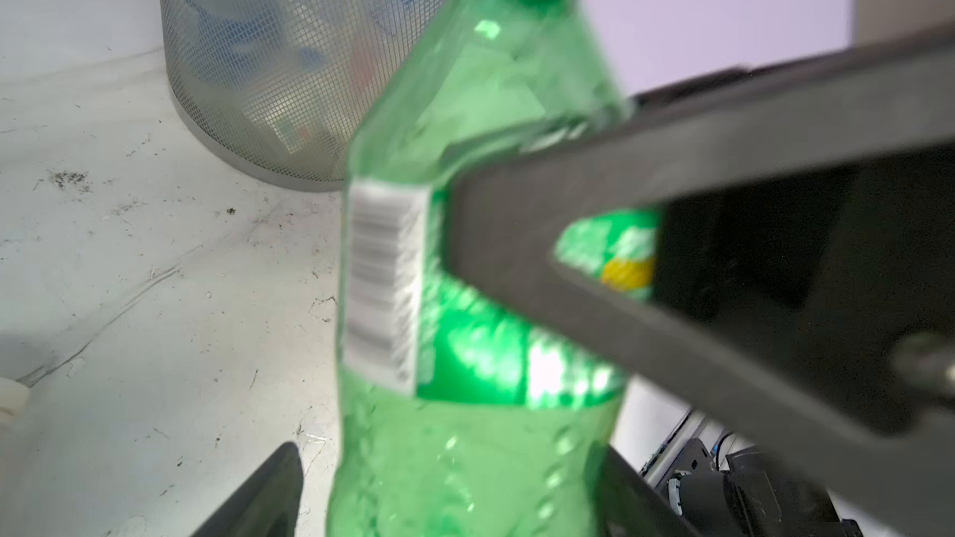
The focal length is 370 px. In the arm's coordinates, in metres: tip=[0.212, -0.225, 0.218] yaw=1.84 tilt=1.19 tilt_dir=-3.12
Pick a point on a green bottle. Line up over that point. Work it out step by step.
Green bottle: at (485, 393)
Spot straight below the gripper: (446, 468)
Gap right in the image ≈ -0.018 m (as if seen from straight overhead; perspective puts the point's pixel right of the landing spot)
Gap up in the image ≈ 0.002 m
Image right, in the arm's axes = (cos(yaw), sin(yaw)) = (cos(1.84), sin(1.84)) = (-0.266, 0.964)
Image up, in the arm's axes = (-sin(yaw), cos(yaw)) = (-0.964, -0.266)
Move = gap right × image right + gap up × image up = -0.018 × (-0.266, 0.964) + 0.002 × (-0.964, -0.266) = (0.003, -0.018) m
Goal = tip + move = (0.212, -0.225) + (0.003, -0.018) = (0.215, -0.243) m
Distance to move = √(0.003² + (-0.018)²) = 0.018 m
Lined up to begin with (within 0.02 m)? 0.018 < 0.02, so yes
